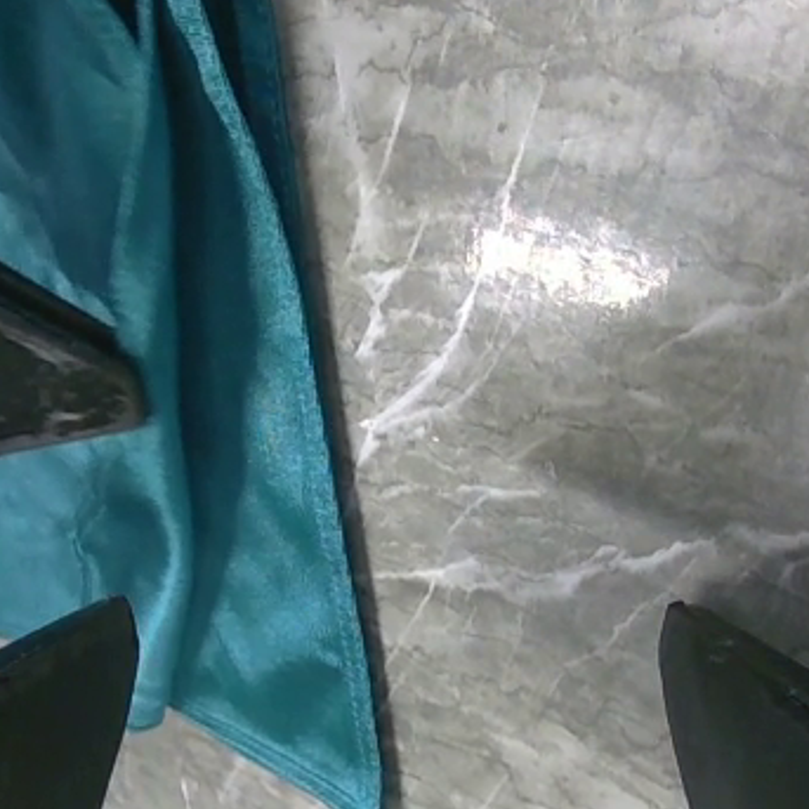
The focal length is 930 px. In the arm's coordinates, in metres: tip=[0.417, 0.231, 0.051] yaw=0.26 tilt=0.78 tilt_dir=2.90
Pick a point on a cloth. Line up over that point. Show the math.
Cloth: pixel (81, 140)
Spot straight below the gripper: (518, 542)
Gap right in the picture ≈ -0.106 m
Gap up in the picture ≈ 0.061 m
Picture right, in the arm's axes = (cos(yaw), sin(yaw)) = (cos(0.26), sin(0.26)) = (0.966, 0.257)
Picture up, in the arm's axes = (-sin(yaw), cos(yaw)) = (-0.257, 0.966)
Move = gap right · picture right + gap up · picture up = -0.106 · (0.966, 0.257) + 0.061 · (-0.257, 0.966) = (-0.118, 0.032) m
New position = tip + move = (0.417, 0.231) + (-0.118, 0.032) = (0.299, 0.263) m
Length of the move = √((-0.118)² + 0.032²) = 0.122 m
Lined up before the move (within 0.02 m)? 0.122 ≥ 0.02, so no
